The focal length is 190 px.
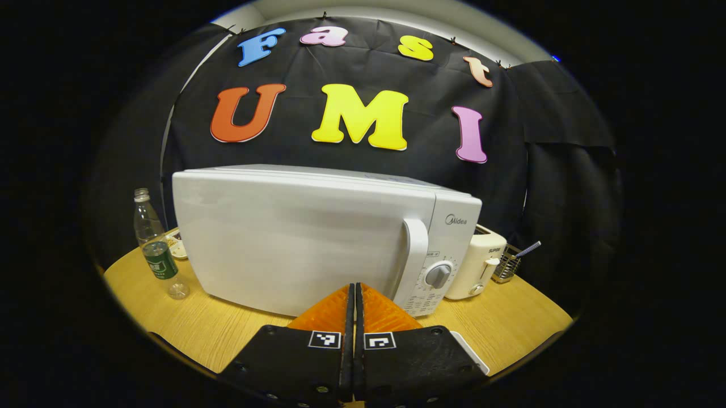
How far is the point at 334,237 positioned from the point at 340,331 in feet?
0.33

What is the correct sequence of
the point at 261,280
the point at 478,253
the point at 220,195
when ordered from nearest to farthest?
1. the point at 220,195
2. the point at 261,280
3. the point at 478,253

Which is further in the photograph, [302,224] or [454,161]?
[454,161]

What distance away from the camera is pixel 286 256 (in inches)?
6.57

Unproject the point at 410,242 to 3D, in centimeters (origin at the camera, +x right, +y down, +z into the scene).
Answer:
(4.4, 3.6, 15.0)

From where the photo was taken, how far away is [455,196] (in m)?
0.17

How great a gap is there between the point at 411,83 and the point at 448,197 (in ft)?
2.28

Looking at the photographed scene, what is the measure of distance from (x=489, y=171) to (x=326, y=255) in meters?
0.75

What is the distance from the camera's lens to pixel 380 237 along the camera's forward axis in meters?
0.17

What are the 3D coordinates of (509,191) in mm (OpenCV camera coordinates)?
(667, -75, 609)

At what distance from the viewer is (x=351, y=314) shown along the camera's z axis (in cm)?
9.4

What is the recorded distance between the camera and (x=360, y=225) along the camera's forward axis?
0.16m

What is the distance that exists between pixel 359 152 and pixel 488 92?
2.467ft

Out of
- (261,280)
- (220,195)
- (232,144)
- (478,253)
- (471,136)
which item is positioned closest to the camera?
(220,195)

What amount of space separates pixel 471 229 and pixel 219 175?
0.937ft

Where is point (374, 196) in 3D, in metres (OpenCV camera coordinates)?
(0.012, -0.010, 0.158)

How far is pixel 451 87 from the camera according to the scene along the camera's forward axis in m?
0.56

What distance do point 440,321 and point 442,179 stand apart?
21.02 inches

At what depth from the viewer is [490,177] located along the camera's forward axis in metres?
0.61

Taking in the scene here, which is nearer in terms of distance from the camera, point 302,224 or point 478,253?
point 302,224

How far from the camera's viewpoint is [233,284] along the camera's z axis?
0.17 metres

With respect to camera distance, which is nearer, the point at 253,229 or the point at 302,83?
the point at 253,229

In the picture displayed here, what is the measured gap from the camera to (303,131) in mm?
549
